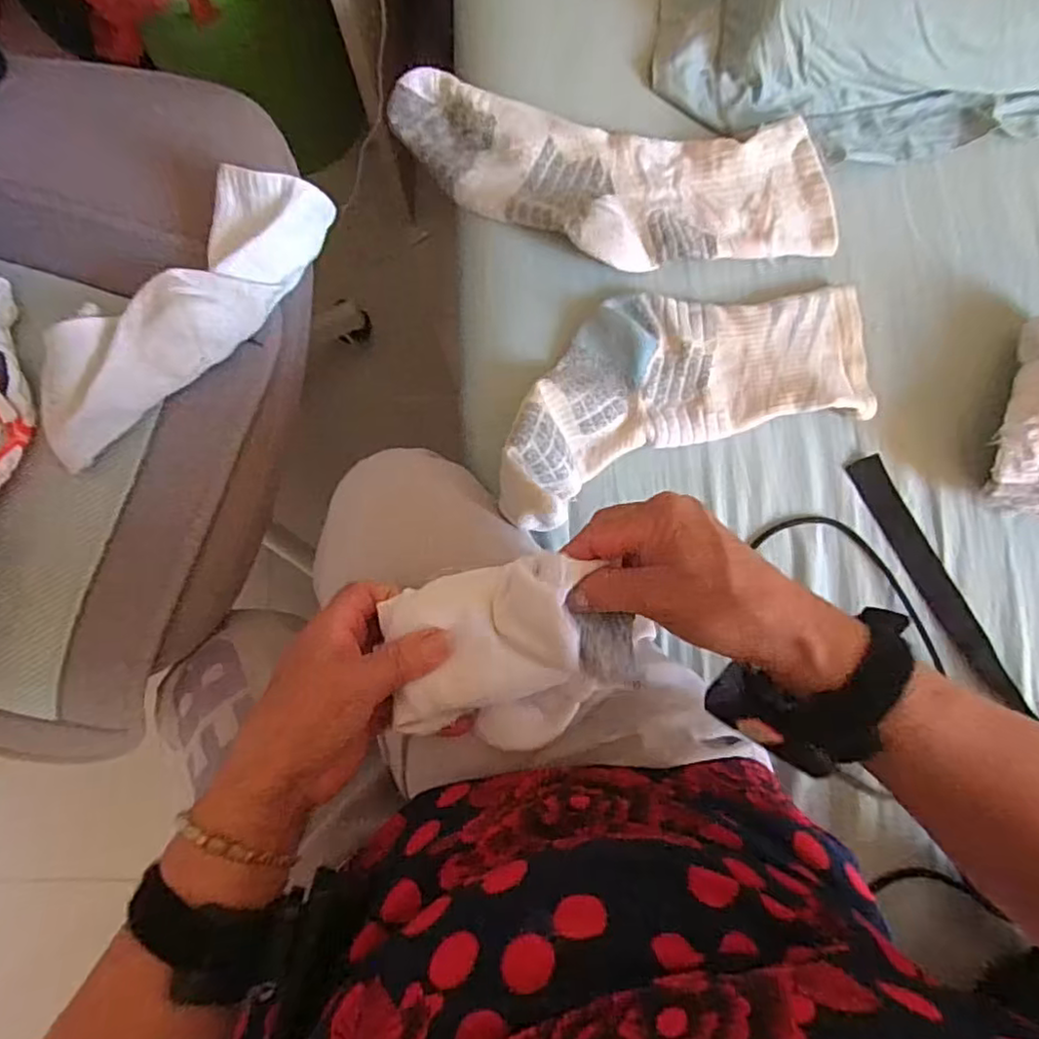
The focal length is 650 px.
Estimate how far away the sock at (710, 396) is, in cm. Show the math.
Opposite edges: (502, 449), (862, 321)
Real size ≈ 27.7 cm
Size in the image = √((862 − 502)² + (449 − 321)²) = 382 px
Depth = focal length × real size / size in the image = 650 × 27.7 / 382 = 47.1 cm
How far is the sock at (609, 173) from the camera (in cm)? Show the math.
Opposite edges: (391, 131), (832, 193)
Real size ≈ 34.3 cm
Size in the image = √((832 − 391)² + (193 − 131)²) = 445 px
Depth = focal length × real size / size in the image = 650 × 34.3 / 445 = 50.1 cm
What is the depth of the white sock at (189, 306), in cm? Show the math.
Opposite edges: (49, 446), (319, 188)
Real size ≈ 27.2 cm
Size in the image = √((319 − 49)² + (446 − 188)²) = 373 px
Depth = focal length × real size / size in the image = 650 × 27.2 / 373 = 47.4 cm
